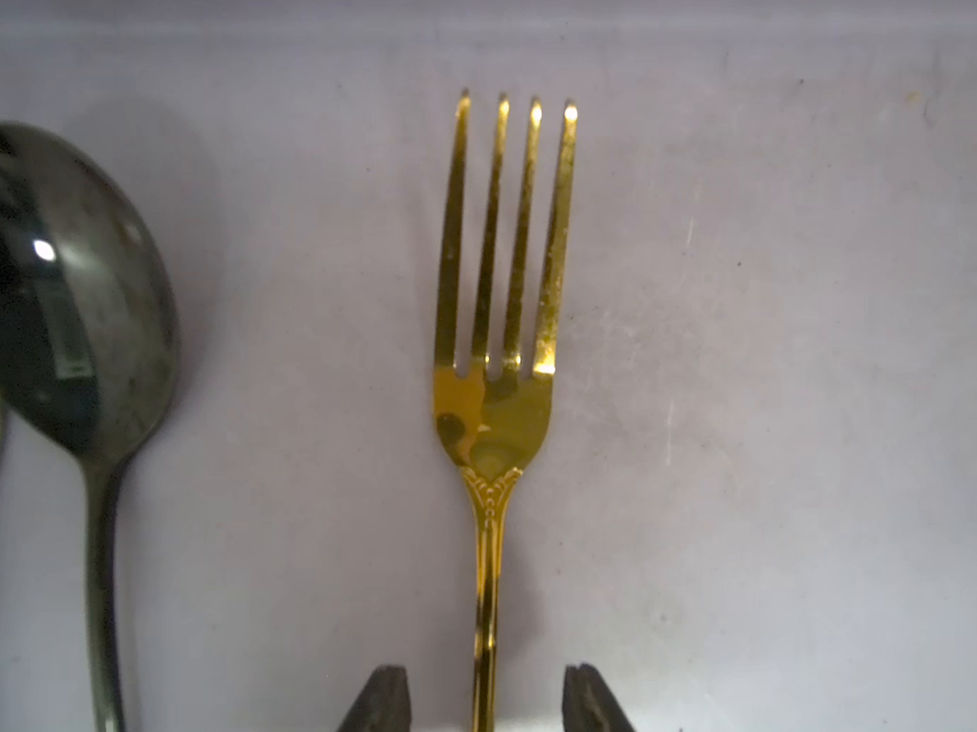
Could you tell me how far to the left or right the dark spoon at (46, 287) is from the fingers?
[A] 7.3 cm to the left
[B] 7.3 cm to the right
[A]
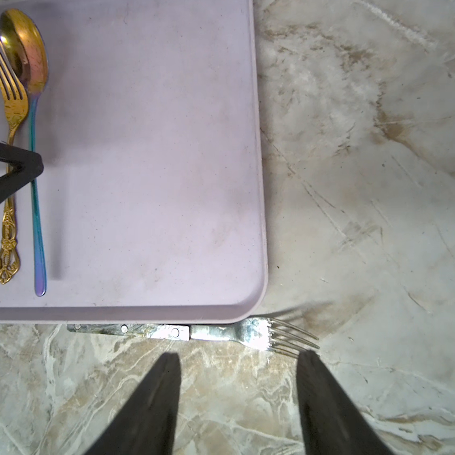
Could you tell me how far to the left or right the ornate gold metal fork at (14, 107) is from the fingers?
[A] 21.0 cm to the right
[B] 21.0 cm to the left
[B]
